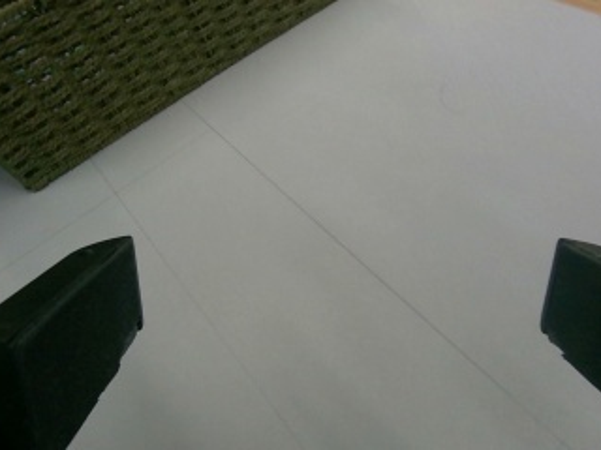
Comparing point (246, 261) with point (228, 175), the object at greater depth is point (228, 175).
As for point (491, 207) and point (132, 154), the farther away is point (132, 154).
From point (228, 175) to point (598, 404) it is 0.255 m.
The photo places point (598, 404) at a depth of 0.189 m.
In this image, the depth of point (523, 201) is roughly 0.253 m.
Point (42, 98) lies at roughly 0.292 m from the camera.
